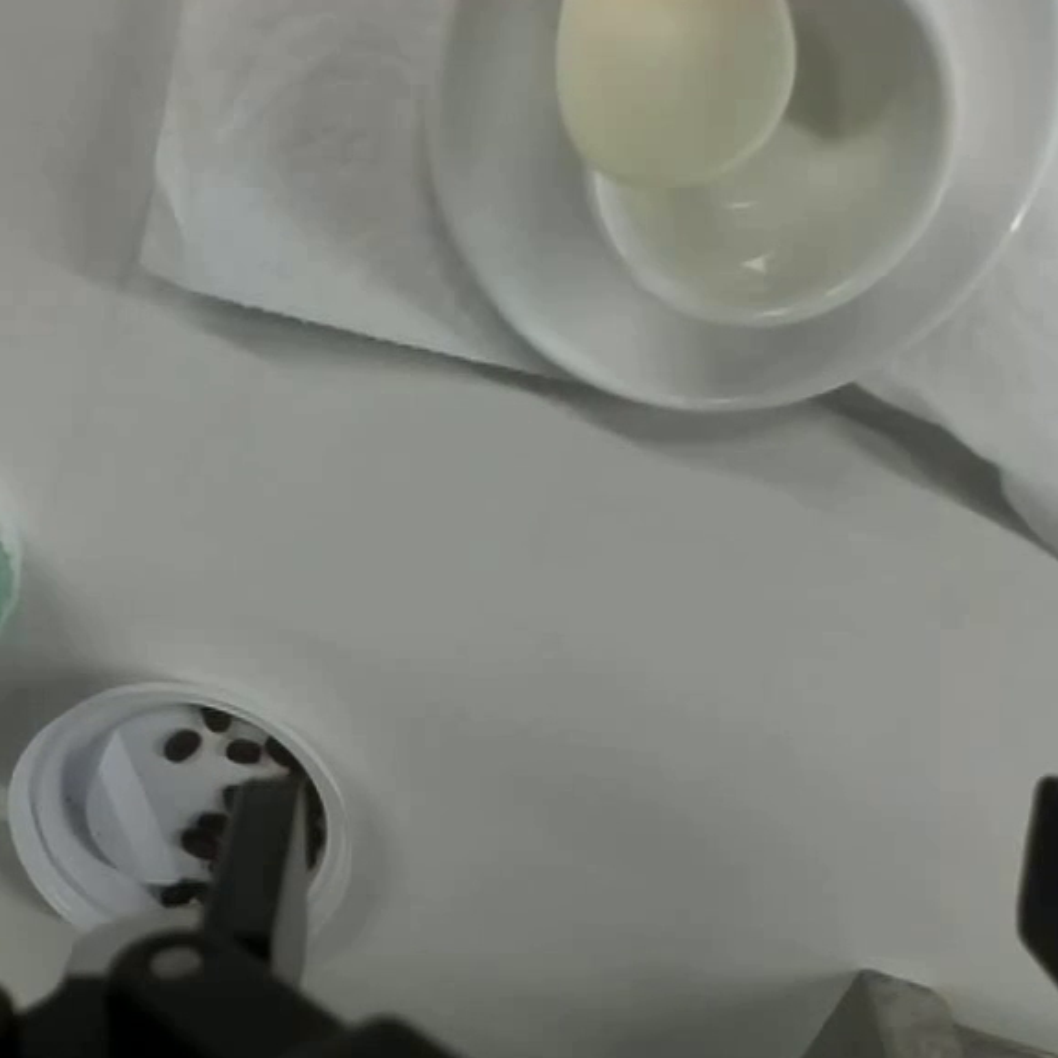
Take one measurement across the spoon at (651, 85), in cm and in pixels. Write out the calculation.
True size ≈ 3.5 cm
Opposite edges: (558, 85), (792, 85)
Size in pixels = 792 - 558 = 234 px
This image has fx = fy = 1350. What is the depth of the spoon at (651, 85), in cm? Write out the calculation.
Distance = focal length * true size / size in pixels = 1350 * 3.5 / 234 = 20.2 cm
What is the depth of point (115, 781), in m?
0.367
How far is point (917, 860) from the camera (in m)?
0.365
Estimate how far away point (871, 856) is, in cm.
36.5
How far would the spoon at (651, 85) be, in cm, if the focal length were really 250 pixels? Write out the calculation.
Distance = focal length * true size / size in pixels = 250 * 3.5 / 234 = 3.7 cm
